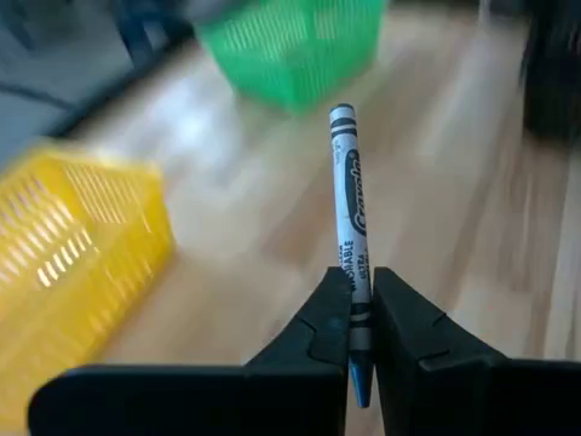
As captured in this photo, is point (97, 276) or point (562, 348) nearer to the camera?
point (562, 348)

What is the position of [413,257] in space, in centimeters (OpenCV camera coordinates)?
(7.4, 2.4, 23.0)

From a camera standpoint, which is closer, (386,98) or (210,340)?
(210,340)

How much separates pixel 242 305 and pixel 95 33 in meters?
3.48

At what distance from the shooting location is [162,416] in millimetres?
36

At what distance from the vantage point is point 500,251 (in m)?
0.22

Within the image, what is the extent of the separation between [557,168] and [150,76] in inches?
15.93

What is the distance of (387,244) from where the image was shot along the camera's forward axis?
0.24 m

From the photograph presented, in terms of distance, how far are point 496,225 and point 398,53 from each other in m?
0.23

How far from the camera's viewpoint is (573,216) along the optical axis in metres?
0.23

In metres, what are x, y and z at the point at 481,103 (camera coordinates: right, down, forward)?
(0.159, -0.095, 0.315)

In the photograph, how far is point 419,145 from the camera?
11.60 inches

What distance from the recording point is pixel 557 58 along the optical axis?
33.2cm

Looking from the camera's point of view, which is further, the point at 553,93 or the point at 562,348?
the point at 553,93

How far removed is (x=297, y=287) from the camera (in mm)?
232

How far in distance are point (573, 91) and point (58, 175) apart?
336mm

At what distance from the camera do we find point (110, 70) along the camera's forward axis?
8.480 feet

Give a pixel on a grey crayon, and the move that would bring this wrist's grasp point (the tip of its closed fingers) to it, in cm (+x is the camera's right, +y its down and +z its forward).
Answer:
(347, 182), offset (-0.2, -3.0, 0.6)
